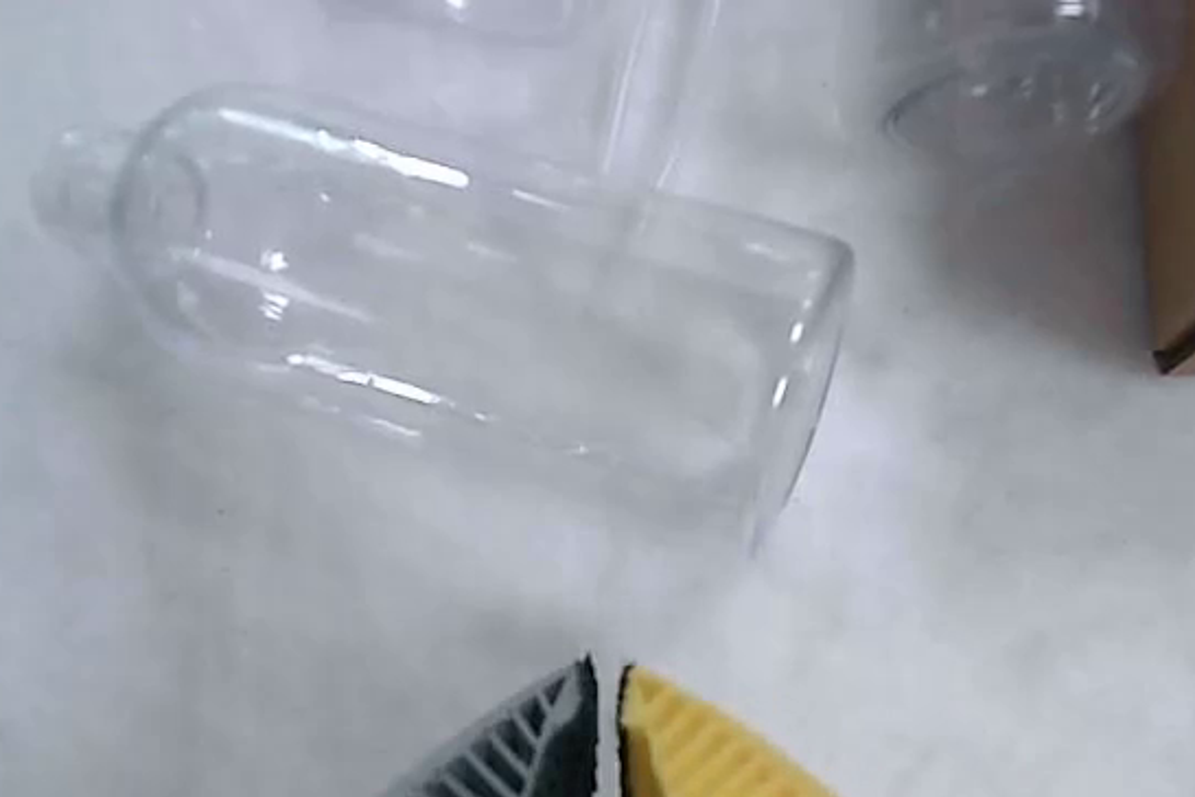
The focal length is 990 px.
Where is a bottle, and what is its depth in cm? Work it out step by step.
Position in the image: (451, 294)
Opposite edges: (39, 183), (821, 399)
Span in pixels = √((821 − 39)² + (399 − 183)²) = 811 px
Physical span ≈ 14.7 cm
Depth = focal length × physical span ÷ span in pixels = 990 × 14.7 ÷ 811 = 17.9 cm
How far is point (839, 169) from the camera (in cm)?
16.4
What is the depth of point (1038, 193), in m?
0.16
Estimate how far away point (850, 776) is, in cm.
14.8
